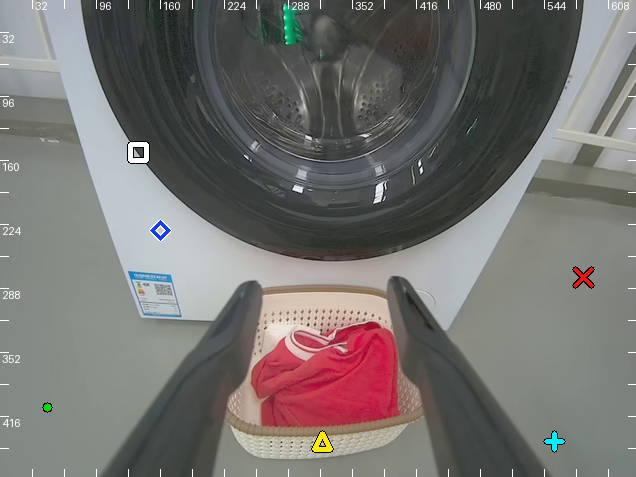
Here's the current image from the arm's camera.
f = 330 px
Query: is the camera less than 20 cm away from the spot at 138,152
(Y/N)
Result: N
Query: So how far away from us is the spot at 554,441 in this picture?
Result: 46.7 cm
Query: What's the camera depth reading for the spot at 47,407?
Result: 44.9 cm
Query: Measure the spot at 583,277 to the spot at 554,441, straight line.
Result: 51.7 cm
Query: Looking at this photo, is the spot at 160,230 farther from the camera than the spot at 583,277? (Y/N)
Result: N
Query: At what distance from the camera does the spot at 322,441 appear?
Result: 36.7 cm
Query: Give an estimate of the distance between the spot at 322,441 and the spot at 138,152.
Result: 38.3 cm
